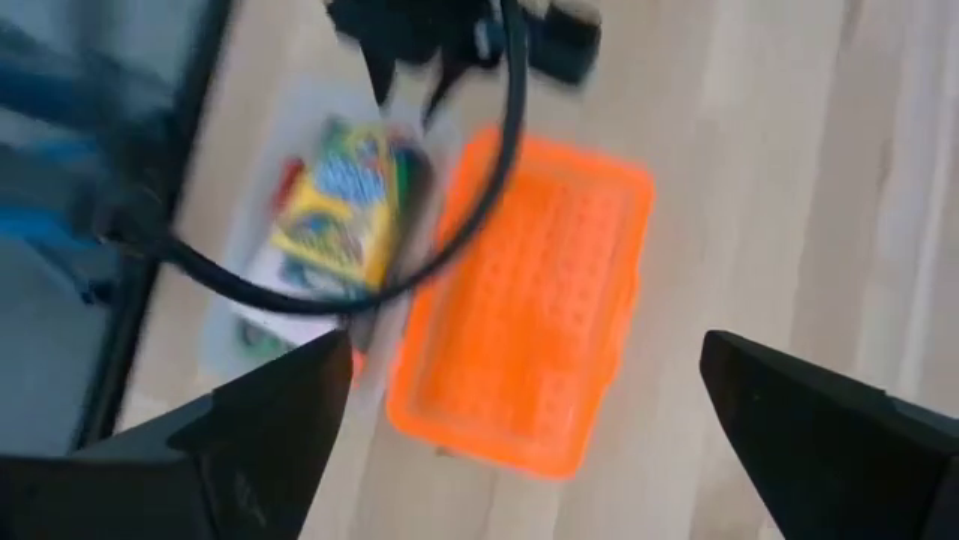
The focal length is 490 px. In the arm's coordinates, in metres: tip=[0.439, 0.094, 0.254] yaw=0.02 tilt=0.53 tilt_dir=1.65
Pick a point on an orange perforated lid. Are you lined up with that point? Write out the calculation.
Orange perforated lid: pixel (511, 351)
Where the gripper would land: (504, 354)
Gap right in the picture ≈ 0.004 m
Gap up in the picture ≈ 0.002 m
Picture right, in the arm's axes = (cos(yaw), sin(yaw)) = (cos(0.02), sin(0.02)) = (1.000, 0.020)
Picture up, in the arm's axes = (-sin(yaw), cos(yaw)) = (-0.020, 1.000)
Move = gap right × picture right + gap up × picture up = 0.004 × (1.000, 0.020) + 0.002 × (-0.020, 1.000) = (0.004, 0.002) m
New position = tip + move = (0.439, 0.094) + (0.004, 0.002) = (0.443, 0.096) m
Length of the move = √(0.004² + 0.002²) = 0.004 m
Lined up (within 0.02 m)? 0.004 < 0.02, so yes
